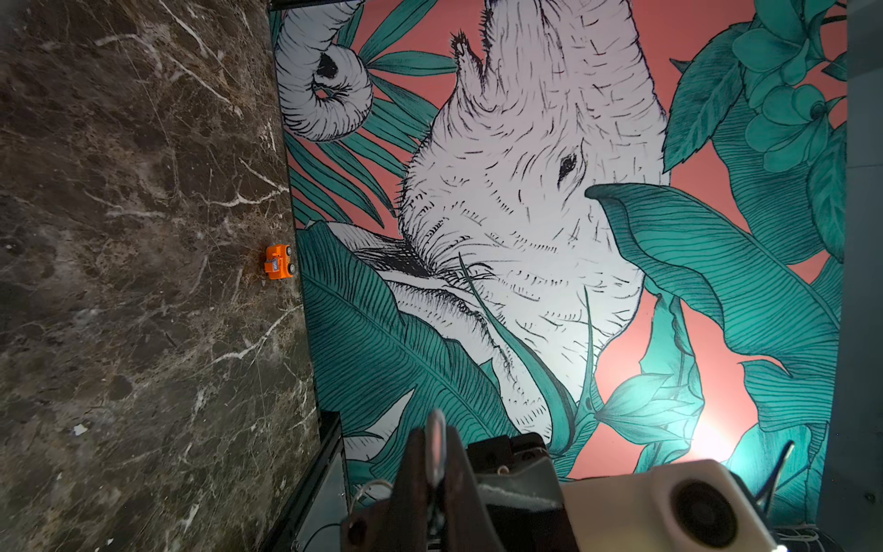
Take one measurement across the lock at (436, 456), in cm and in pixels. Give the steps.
Actual size ≈ 1.9 cm
Opposite edges: (436, 409), (436, 488)
Size in the image = 488 - 409 = 79 px
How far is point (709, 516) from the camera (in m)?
0.127
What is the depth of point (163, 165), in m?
0.277
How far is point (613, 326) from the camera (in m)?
0.574
